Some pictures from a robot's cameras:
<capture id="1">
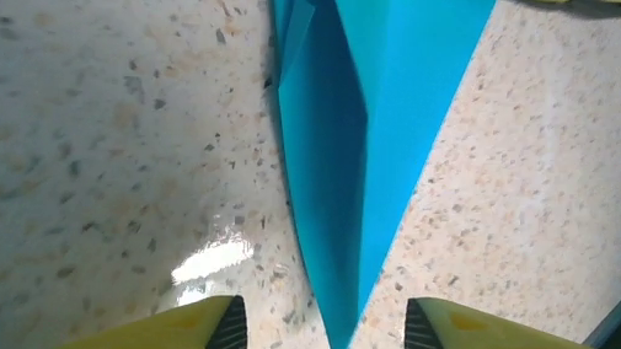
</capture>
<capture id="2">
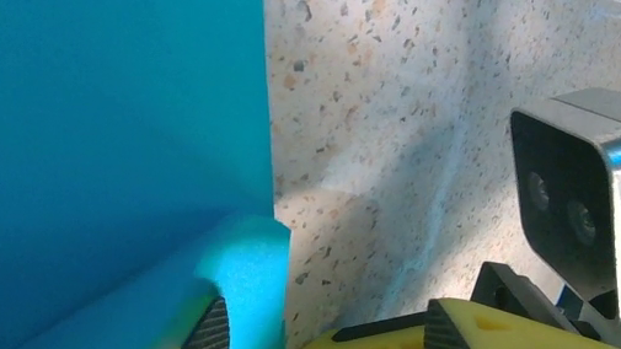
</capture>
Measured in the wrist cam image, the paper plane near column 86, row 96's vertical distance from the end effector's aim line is 5 centimetres up.
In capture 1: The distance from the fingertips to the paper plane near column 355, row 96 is 6 centimetres.
